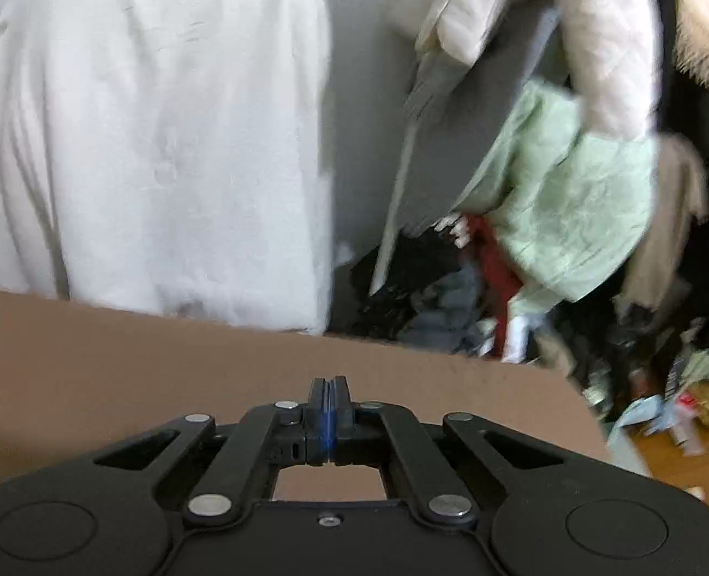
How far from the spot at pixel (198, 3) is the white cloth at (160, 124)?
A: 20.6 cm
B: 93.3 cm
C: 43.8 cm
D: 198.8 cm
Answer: A
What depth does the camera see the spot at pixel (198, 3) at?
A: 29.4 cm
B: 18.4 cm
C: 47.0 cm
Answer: C
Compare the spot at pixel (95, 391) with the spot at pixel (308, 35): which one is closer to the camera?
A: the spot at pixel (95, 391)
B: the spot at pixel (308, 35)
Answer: A
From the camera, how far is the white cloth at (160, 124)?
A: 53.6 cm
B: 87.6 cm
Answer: A
